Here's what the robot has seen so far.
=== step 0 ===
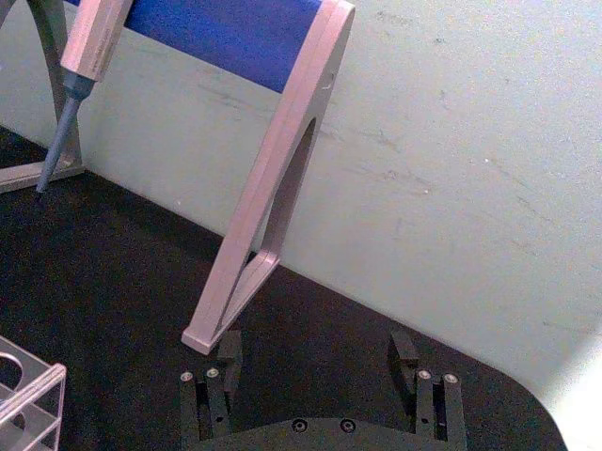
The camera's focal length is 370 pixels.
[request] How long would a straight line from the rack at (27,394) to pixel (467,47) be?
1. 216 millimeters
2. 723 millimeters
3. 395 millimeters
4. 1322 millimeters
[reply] 3
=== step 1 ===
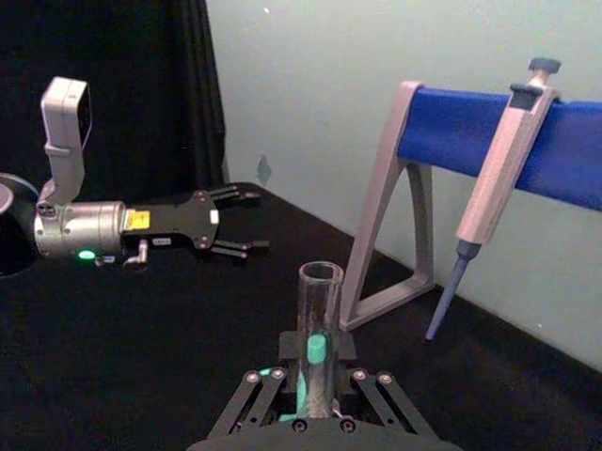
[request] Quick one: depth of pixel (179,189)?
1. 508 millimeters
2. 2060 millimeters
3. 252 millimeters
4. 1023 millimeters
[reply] 4
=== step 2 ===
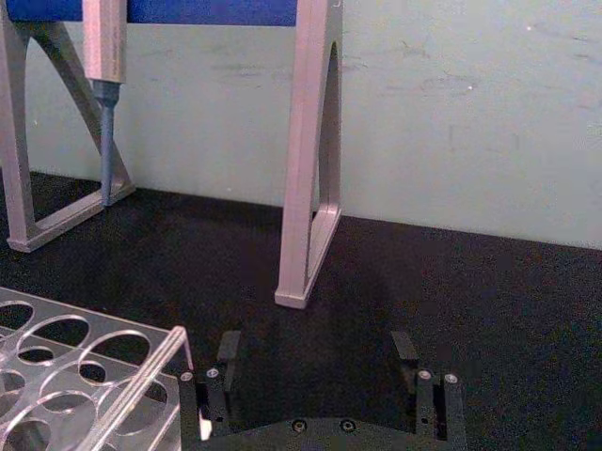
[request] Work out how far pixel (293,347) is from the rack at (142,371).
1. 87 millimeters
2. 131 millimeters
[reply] 2
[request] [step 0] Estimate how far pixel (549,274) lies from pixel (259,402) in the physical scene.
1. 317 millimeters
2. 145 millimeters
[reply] 1
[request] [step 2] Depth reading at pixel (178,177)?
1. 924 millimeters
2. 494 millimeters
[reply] 2
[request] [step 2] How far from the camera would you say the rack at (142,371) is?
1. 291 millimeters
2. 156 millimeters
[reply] 2
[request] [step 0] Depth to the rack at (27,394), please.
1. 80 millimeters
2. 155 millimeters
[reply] 2
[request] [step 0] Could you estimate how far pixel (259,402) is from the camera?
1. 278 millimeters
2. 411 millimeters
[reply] 1
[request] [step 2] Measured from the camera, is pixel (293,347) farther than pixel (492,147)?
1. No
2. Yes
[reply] 1
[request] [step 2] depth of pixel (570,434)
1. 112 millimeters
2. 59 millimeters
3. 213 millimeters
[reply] 3
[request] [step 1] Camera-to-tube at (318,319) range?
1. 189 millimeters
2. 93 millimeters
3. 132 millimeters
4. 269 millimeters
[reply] 3
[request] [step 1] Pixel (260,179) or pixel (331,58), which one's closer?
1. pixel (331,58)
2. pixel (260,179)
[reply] 1
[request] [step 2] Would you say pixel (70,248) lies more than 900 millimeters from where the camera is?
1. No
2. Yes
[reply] 1
